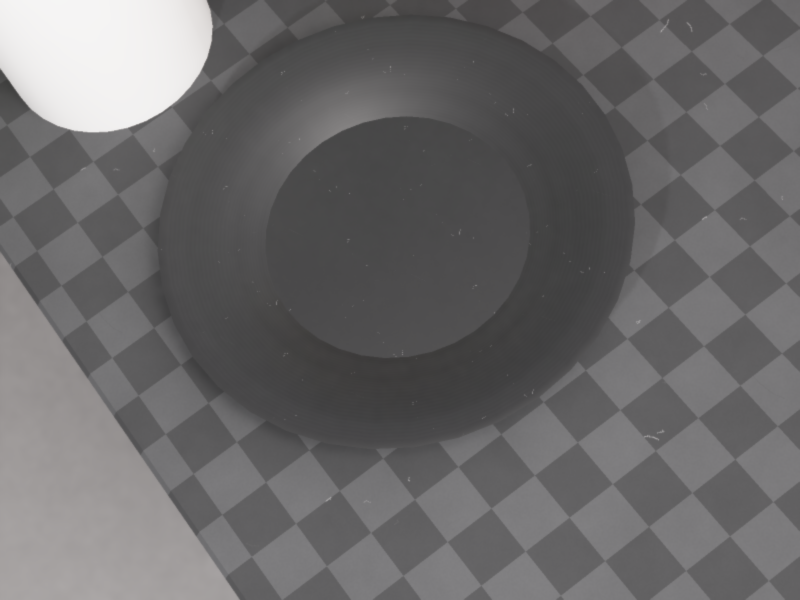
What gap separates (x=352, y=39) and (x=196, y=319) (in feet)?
0.437

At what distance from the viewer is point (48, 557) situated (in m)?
1.380

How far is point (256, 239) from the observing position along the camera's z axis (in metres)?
0.575

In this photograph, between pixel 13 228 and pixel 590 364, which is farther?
pixel 13 228

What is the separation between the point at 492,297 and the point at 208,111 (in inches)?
5.47

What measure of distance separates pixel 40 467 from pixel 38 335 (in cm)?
13.9

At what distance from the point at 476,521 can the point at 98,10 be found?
23.3cm

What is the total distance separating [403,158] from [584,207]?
7.7 cm

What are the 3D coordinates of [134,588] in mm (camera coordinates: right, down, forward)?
(-247, 268, 1357)

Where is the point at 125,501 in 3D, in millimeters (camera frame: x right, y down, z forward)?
(-262, 192, 1391)

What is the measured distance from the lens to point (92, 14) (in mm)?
540

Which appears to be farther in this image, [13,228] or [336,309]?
[13,228]

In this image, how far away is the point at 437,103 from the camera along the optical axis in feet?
1.926

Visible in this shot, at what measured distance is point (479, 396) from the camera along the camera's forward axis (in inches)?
20.81

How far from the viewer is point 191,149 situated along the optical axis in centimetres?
58.2

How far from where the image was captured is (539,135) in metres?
0.571

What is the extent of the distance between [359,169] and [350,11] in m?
0.078

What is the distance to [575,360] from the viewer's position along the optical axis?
1.726 feet

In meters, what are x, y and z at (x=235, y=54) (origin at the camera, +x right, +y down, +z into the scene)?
(-0.069, -0.104, 0.617)

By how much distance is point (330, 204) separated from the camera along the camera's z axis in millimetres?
578
